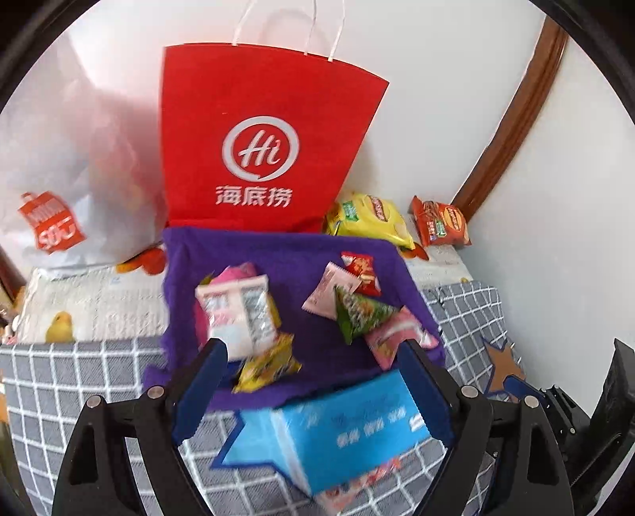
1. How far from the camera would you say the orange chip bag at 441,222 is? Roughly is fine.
50 cm
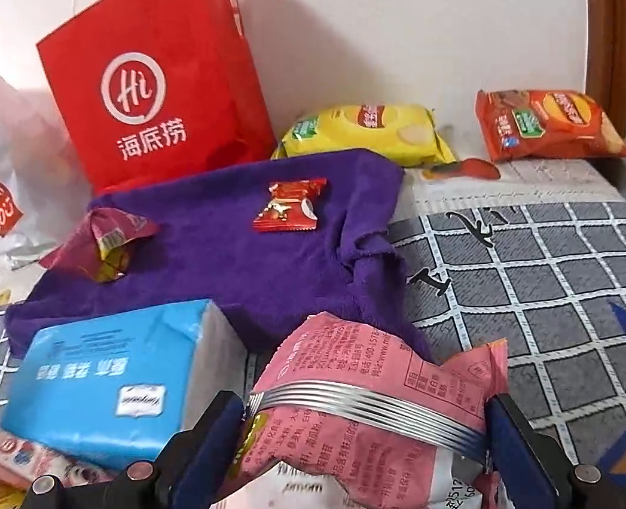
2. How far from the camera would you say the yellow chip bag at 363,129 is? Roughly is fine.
38 cm
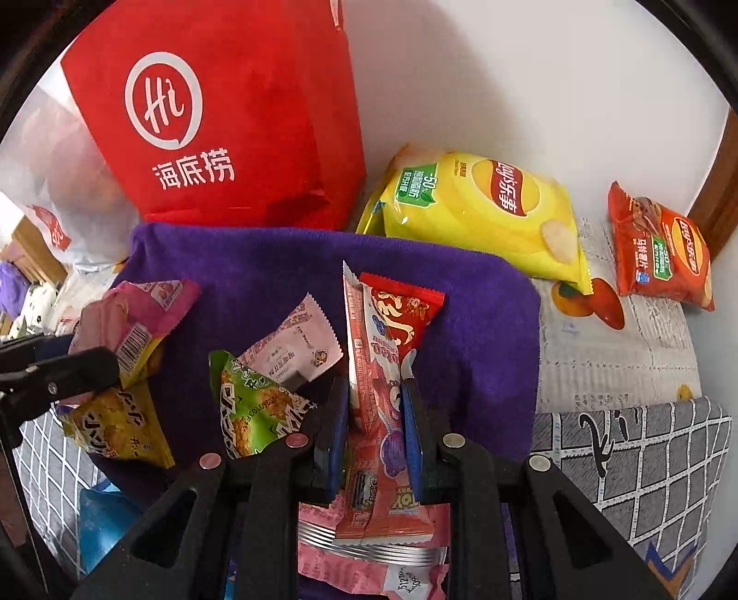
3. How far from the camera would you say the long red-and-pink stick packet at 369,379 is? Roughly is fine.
11 cm
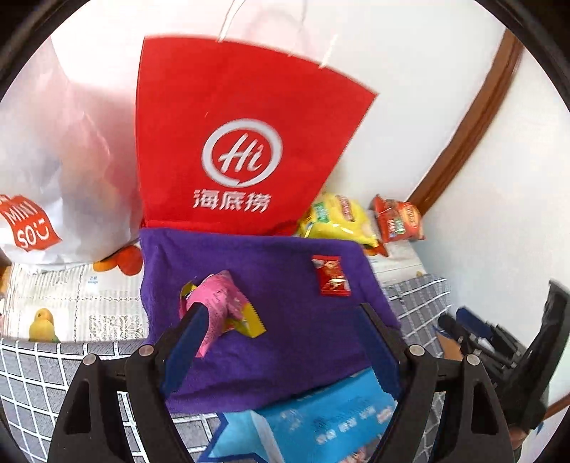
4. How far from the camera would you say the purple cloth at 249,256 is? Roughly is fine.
31 cm
